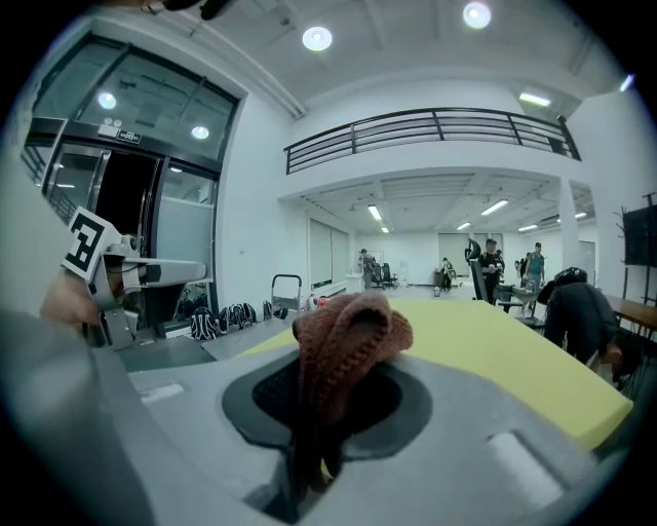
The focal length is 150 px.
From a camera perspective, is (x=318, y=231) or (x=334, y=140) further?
(x=318, y=231)

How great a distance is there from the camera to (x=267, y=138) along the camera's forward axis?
8.561ft

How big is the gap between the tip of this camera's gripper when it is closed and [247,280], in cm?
285.6

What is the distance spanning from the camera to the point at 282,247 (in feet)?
10.832

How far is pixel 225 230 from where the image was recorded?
215.0 cm

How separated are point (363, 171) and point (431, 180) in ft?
4.903

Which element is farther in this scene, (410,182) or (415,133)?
(410,182)

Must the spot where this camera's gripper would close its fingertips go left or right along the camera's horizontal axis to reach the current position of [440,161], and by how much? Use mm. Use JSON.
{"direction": "right", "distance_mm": 1617}

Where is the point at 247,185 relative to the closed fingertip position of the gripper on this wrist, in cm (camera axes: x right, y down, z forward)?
(-147.6, -147.2, 231.5)

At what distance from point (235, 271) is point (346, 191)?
110.80 inches

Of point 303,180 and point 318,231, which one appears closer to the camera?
point 303,180

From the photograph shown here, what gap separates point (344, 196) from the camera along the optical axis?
3.642m

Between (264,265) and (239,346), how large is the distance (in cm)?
175.1

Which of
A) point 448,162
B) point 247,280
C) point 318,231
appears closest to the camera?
point 448,162

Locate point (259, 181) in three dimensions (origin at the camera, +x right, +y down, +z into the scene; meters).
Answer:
(-1.367, -1.594, 2.618)

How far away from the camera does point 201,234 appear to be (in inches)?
80.86

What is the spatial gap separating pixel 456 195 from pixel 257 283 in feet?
15.777

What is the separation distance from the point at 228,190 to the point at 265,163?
1054 millimetres

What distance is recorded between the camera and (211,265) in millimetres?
2210

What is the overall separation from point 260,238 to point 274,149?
202.0 cm

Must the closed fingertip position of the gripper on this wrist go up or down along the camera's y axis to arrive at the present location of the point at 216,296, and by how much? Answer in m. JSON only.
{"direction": "down", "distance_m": 0.481}

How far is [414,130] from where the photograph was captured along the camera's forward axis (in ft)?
6.577

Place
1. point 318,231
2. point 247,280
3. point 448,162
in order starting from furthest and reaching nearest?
1. point 318,231
2. point 247,280
3. point 448,162

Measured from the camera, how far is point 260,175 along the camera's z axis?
2612mm

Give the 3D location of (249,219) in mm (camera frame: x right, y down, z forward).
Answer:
(-1440, -807, 2537)

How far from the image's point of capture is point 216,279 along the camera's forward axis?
7.203 ft

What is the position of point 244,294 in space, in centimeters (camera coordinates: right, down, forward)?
(-149.6, 52.2, 248.7)
